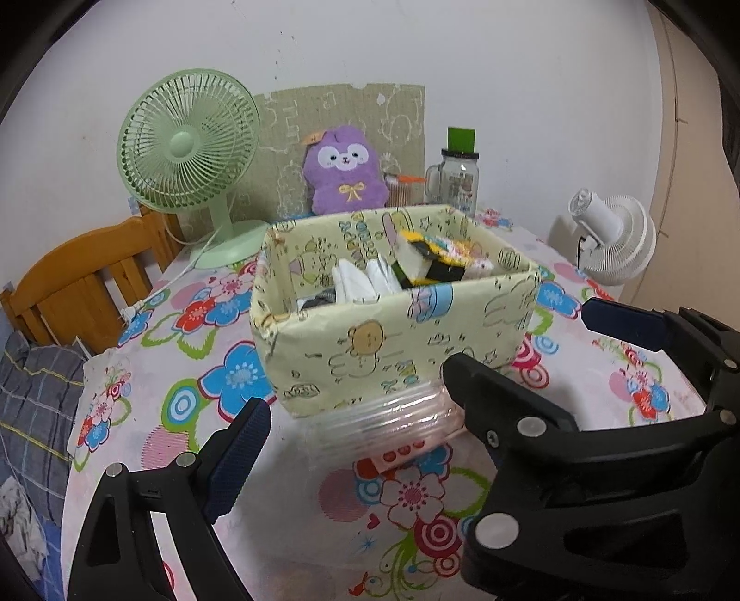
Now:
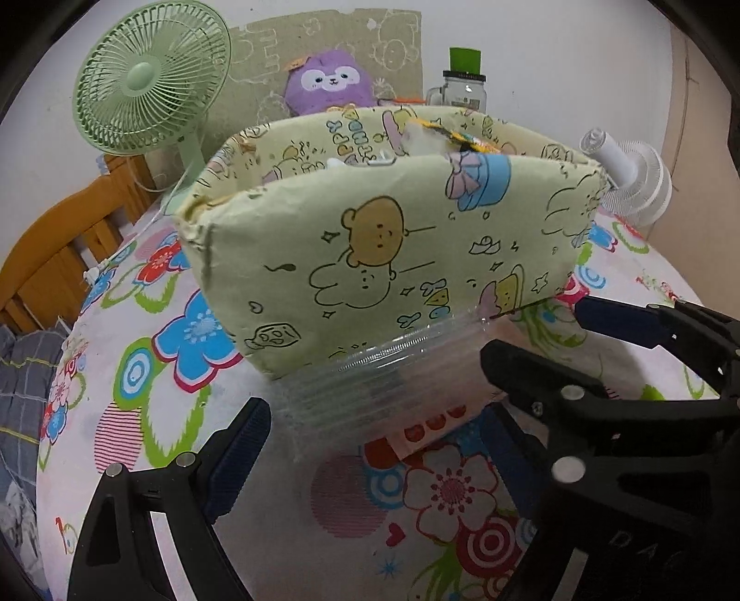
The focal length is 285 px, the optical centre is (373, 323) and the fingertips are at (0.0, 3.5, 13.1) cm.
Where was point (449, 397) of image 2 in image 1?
[413, 435]
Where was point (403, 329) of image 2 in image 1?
[385, 390]
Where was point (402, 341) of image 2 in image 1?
[384, 400]
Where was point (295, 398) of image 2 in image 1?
[312, 430]
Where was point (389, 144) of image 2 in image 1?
[386, 241]
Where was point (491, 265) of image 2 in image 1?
[445, 349]
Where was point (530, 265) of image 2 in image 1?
[477, 346]
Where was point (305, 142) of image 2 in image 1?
[322, 238]
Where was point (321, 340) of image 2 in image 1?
[332, 395]
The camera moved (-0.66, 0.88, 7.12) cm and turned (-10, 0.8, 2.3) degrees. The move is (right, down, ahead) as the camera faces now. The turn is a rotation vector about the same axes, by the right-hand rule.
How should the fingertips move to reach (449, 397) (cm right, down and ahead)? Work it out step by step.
Same point in image 1: (413, 435)
Lens distortion: small
Without the rotation = (413, 435) rotated by (10, -0.8, -2.3) degrees = (410, 379)
Parallax in x = 410 - 449 = -39 px
Pixels from centre = 410 - 373 = 37 px
Depth = (focal length * move right - pixels from centre * move ahead) / parallax = (285 * (-0.66) - 37 * 7.12) / (-39) = (-188.1 - 263.44) / (-39) = -451.54 / (-39) = 11.6 cm
Right of the camera: about 3.3 cm
Down from the camera: about 3.2 cm
From the fingertips = (right, down, depth) - fingertips = (3.3, 3.2, 11.6) - (0.0, 3.5, 13.1) = (3.3, -0.3, -1.5) cm
Between the fingers? maybe
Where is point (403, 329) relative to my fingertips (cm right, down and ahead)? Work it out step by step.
Same point in image 1: (385, 390)
Lens distortion: too large to triangulate
Estimated depth: about 13.2 cm
Right of the camera = (x - centre x) * depth / focal length = (403 - 373) * 13.2 / 285 = 1.4 cm
Down from the camera = (y - centre y) * depth / focal length = (329 - 323) * 13.2 / 285 = 0.3 cm
From the fingertips = (right, down, depth) - fingertips = (1.4, 0.3, 13.2) - (0.0, 3.5, 13.1) = (1.4, -3.2, 0.1) cm
Between the fingers? no
